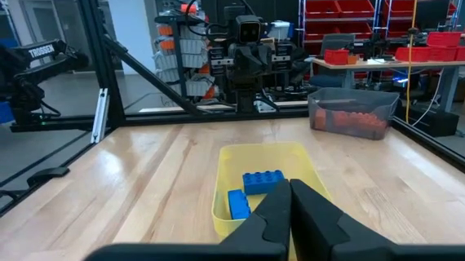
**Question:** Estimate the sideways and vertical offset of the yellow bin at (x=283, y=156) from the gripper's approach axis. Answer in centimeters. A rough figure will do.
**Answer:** right by 2 cm / down by 11 cm

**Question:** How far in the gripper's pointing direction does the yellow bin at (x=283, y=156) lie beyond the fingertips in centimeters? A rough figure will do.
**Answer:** around 29 cm

